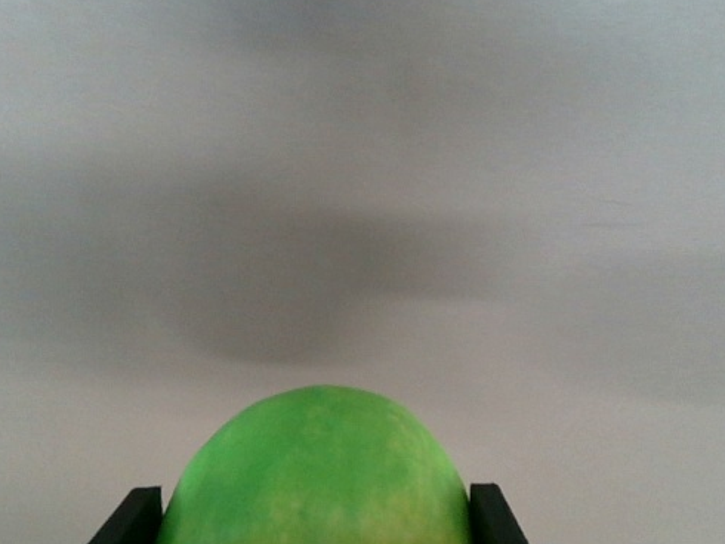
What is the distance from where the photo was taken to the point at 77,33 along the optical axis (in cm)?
24.3

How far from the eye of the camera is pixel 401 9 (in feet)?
0.718

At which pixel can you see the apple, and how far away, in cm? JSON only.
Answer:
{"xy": [315, 512], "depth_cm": 11.5}

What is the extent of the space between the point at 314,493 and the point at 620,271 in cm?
19.2

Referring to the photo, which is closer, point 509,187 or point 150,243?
point 509,187

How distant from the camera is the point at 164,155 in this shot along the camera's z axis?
0.868 feet

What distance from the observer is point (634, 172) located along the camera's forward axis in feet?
0.769

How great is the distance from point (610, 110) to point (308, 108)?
0.121 meters

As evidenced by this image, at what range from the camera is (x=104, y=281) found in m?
0.306

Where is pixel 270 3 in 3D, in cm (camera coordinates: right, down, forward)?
(-3.6, -10.5, 22.5)

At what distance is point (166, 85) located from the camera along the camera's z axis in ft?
0.812

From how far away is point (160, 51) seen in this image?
0.241m

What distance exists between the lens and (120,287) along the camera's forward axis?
1.007ft

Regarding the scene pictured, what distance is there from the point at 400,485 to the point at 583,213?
0.166m

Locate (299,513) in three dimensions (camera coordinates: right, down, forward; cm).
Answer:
(-1.3, 5.0, 11.5)

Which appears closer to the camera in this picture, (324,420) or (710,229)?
(324,420)

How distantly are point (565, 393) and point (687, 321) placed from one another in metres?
0.067

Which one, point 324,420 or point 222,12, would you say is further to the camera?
point 222,12
